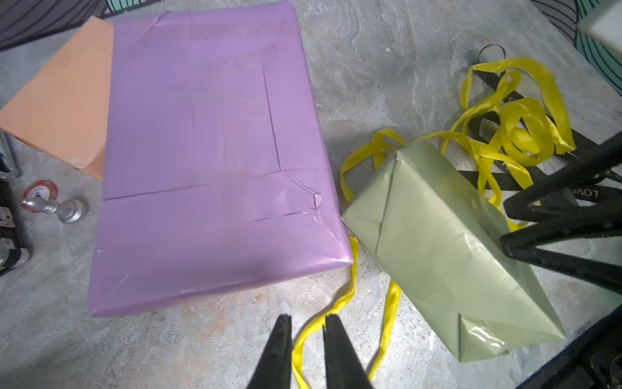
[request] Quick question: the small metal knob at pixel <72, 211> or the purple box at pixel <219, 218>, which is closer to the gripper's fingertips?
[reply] The purple box
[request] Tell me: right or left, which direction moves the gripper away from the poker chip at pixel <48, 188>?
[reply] Right
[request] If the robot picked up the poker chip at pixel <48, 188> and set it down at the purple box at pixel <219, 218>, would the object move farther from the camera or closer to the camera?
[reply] Closer
